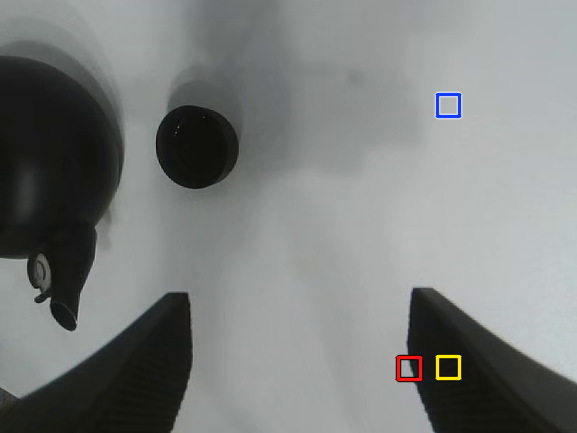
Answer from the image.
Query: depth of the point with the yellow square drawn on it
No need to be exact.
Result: 9 centimeters.
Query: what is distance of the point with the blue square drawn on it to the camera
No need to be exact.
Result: 25 centimeters.
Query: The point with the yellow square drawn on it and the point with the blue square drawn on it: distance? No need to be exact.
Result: 19 centimeters.
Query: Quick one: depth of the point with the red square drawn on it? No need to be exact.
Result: 28 centimeters.
